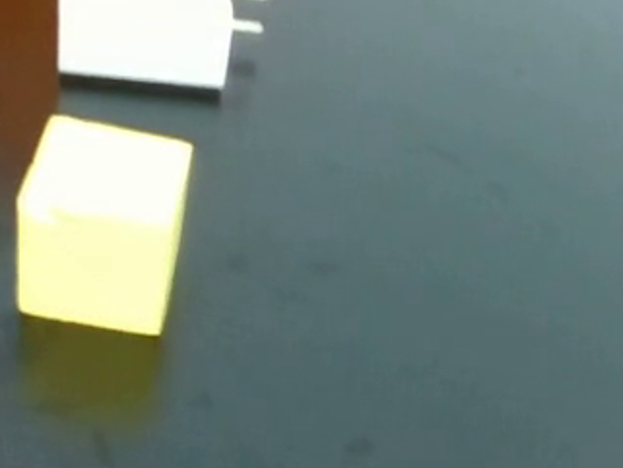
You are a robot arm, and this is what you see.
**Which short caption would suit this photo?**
Yellow cube on a dark surface

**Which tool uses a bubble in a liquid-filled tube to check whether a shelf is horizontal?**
A spirit level

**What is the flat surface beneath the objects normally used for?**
It is used for setting things down on.

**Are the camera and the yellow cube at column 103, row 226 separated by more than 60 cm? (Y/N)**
N.

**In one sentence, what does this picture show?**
A bright yellow cube sits on a dark, slightly shiny surface, with a white object and a reddish-brown one partly in view near the top left.

